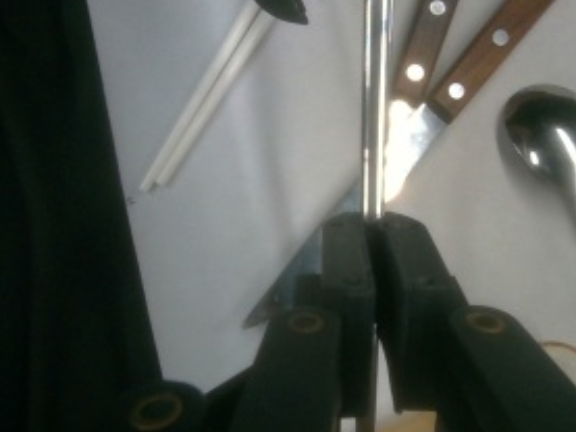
The image puts the spot at (352, 393) at a depth of 76 mm.
The nearer to the camera, of the spot at (53, 258) and the spot at (304, 206), is the spot at (304, 206).
Looking at the spot at (19, 258) and the spot at (202, 115), the one further back is the spot at (19, 258).
